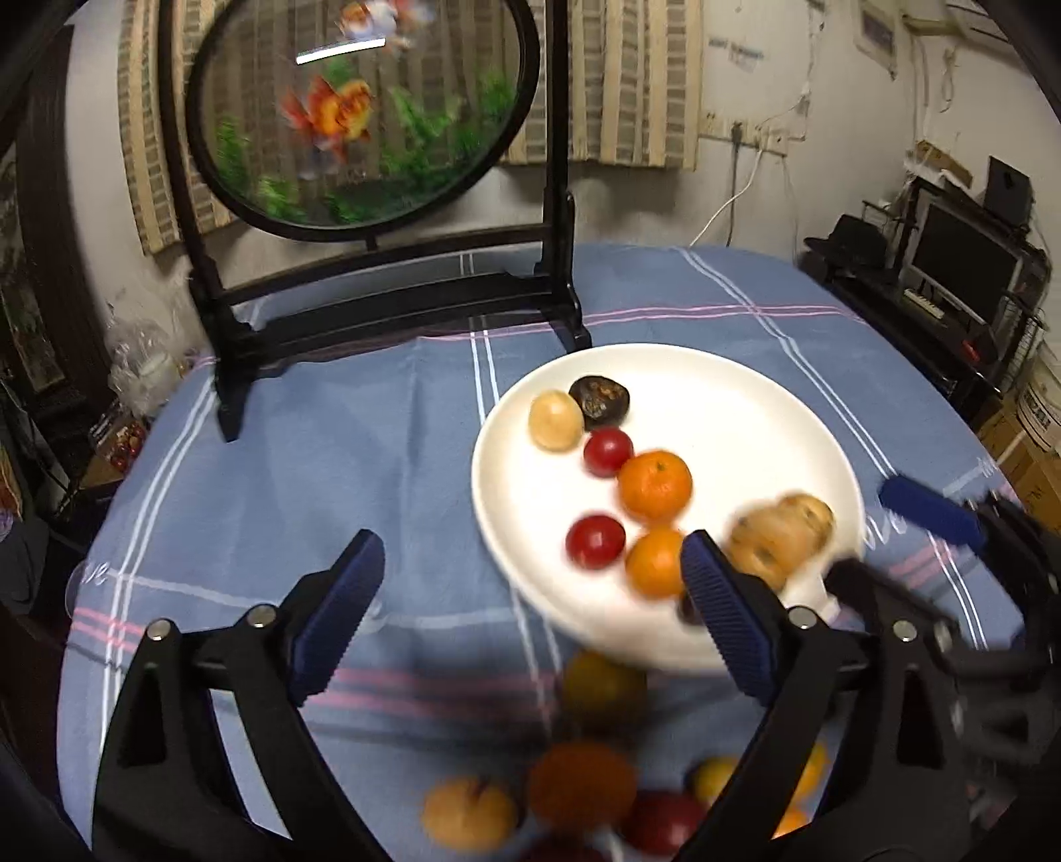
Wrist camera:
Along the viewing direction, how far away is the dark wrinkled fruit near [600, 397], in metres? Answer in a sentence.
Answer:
The camera sees the dark wrinkled fruit near [600, 397] at a depth of 0.280 metres.
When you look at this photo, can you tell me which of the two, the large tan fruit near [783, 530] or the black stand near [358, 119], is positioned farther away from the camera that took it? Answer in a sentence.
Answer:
Between the large tan fruit near [783, 530] and the black stand near [358, 119], the object deeper in the scene is the black stand.
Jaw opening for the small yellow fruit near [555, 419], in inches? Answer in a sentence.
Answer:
The small yellow fruit near [555, 419] has a width of 1.4 inches.
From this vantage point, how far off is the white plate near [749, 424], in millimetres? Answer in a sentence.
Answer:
The white plate near [749, 424] lies at roughly 283 millimetres from the camera.
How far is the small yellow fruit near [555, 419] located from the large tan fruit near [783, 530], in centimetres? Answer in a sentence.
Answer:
Measured point to point, the small yellow fruit near [555, 419] and the large tan fruit near [783, 530] are 15.3 centimetres apart.
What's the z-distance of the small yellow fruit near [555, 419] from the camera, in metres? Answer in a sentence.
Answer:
The small yellow fruit near [555, 419] has a depth from the camera of 0.259 metres.
